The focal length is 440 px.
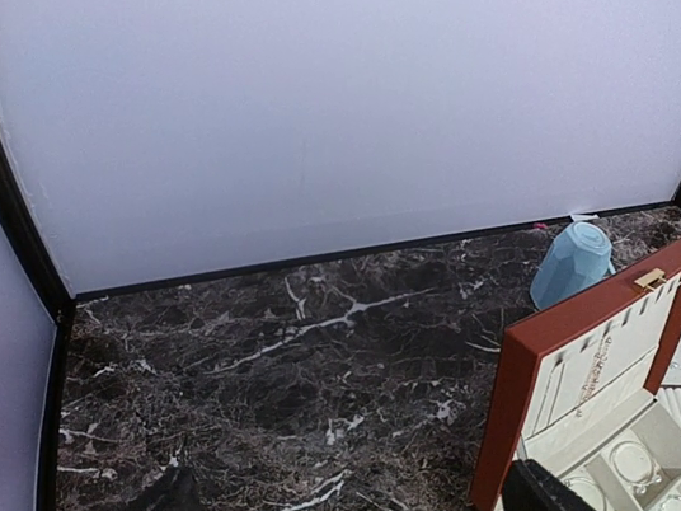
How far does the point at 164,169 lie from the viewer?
1.504ft

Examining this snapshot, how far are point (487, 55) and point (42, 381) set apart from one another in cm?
67.6

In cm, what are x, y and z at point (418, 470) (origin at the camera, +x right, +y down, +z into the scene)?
(7.1, 19.6, 36.1)

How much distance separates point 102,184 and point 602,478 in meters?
0.609

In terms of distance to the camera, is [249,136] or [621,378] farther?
[249,136]

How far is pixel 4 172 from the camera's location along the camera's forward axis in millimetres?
376

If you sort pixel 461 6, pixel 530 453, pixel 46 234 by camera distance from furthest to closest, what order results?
pixel 46 234, pixel 461 6, pixel 530 453

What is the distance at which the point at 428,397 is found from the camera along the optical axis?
42.1cm

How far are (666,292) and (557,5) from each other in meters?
0.374

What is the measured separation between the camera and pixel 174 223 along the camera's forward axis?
0.507 meters

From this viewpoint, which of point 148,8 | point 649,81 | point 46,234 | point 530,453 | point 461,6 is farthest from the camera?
point 649,81

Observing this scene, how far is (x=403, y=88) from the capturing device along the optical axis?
0.473 metres

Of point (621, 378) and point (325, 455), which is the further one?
point (325, 455)

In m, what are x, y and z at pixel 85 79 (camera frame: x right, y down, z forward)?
(-0.257, -0.178, 0.365)

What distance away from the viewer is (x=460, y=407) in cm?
41.2

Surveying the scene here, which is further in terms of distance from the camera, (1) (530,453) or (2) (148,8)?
(2) (148,8)

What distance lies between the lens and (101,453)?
352mm

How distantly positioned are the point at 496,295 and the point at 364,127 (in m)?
0.266

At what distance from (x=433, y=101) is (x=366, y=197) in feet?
0.498

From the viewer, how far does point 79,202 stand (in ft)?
1.476

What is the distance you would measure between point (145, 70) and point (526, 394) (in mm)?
428

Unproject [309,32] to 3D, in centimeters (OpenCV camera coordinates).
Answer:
(-3.2, -22.6, 40.4)

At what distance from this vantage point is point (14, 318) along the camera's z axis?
405 millimetres
